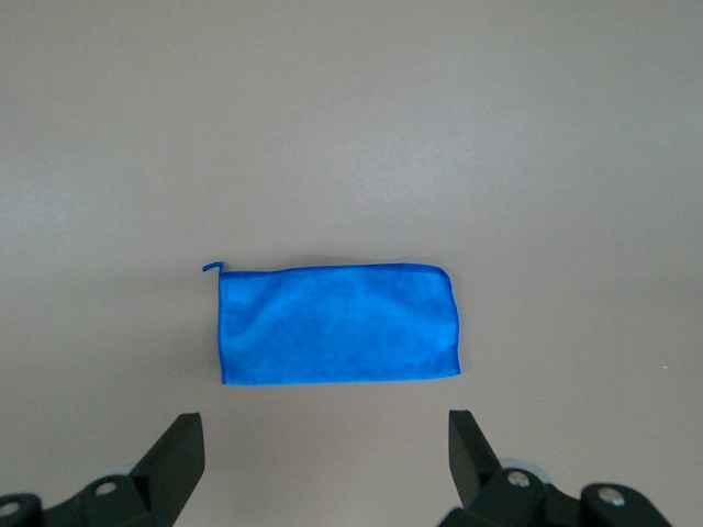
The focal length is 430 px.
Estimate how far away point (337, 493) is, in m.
0.563
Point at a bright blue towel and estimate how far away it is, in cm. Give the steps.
Pixel: (337, 323)
Opposite edges: (219, 324), (457, 317)
Size in the image = √((457 − 219)² + (324 − 317)²) = 238 px
Actual size ≈ 29.6 cm
Distance from the camera = focal length × actual size ÷ size in the image = 430 × 29.6 ÷ 238 = 53.5 cm
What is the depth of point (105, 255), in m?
0.521
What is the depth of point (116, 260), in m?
0.522
